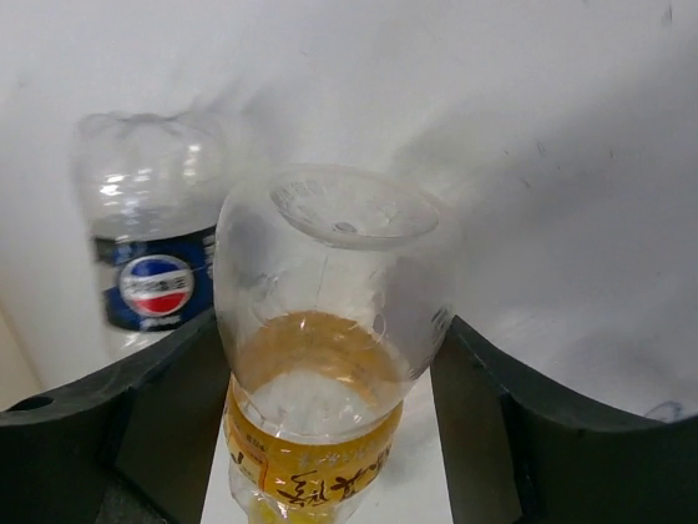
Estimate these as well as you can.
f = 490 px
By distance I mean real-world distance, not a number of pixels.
- the spot at [521, 483] to the spot at [406, 505] straight line: 16.8 cm
- the spot at [66, 426] depth (from camera): 6.5 cm
- farthest of the spot at [147, 313] and the spot at [33, 399]: the spot at [147, 313]
